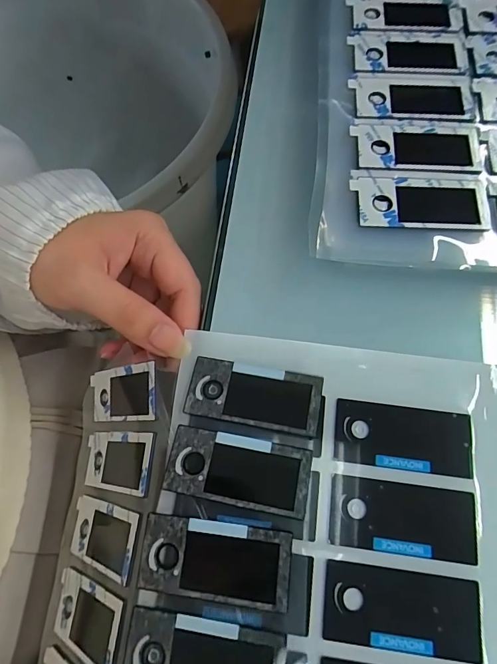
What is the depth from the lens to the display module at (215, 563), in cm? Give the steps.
Opposite edges: (142, 549), (289, 574)
True size parallel to the image plane: about 5.8 cm
Apparent size = sqrt((289 - 142)^2 + (574 - 549)^2) = 149 px
Focal length: about 410 px
Distance from the camera = focal length * true size / apparent size = 410 * 5.8 / 149 = 16.0 cm
